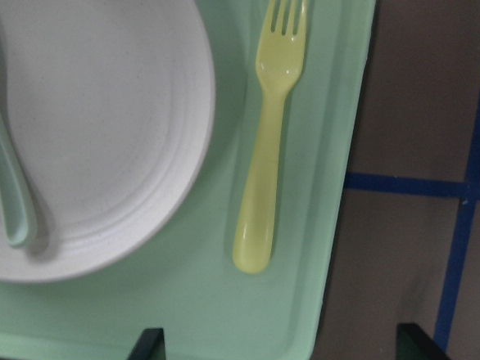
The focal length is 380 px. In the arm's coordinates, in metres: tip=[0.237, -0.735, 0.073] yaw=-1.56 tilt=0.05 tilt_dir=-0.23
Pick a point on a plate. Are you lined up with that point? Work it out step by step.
Plate: at (105, 83)
Where the gripper would land: (269, 290)
Offset right in the image ~ -0.088 m
Offset up in the image ~ 0.119 m
Image right, in the arm's axes = (cos(yaw), sin(yaw)) = (cos(-1.56), sin(-1.56)) = (0.011, -1.000)
Image up, in the arm's axes = (-sin(yaw), cos(yaw)) = (1.000, 0.011)
Move = offset right * image right + offset up * image up = -0.088 * (0.011, -1.000) + 0.119 * (1.000, 0.011) = (0.118, 0.089) m
Target = tip + move = (0.237, -0.735) + (0.118, 0.089) = (0.355, -0.646) m
Distance to move = sqrt(0.118**2 + 0.089**2) = 0.148 m
Lined up (within 0.02 m)? 0.148 >= 0.02, so no
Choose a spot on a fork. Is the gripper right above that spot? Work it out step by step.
Fork: at (279, 56)
Where the gripper would land: (269, 290)
Offset right in the image ~ 0.007 m
Offset up in the image ~ 0.131 m
Image right, in the arm's axes = (cos(yaw), sin(yaw)) = (cos(-1.56), sin(-1.56)) = (0.011, -1.000)
Image up, in the arm's axes = (-sin(yaw), cos(yaw)) = (1.000, 0.011)
Move = offset right * image right + offset up * image up = 0.007 * (0.011, -1.000) + 0.131 * (1.000, 0.011) = (0.131, -0.006) m
Target = tip + move = (0.237, -0.735) + (0.131, -0.006) = (0.368, -0.741) m
Distance to move = sqrt(0.131**2 + (-0.006)**2) = 0.131 m
Lined up (within 0.02 m)? 0.131 >= 0.02, so no
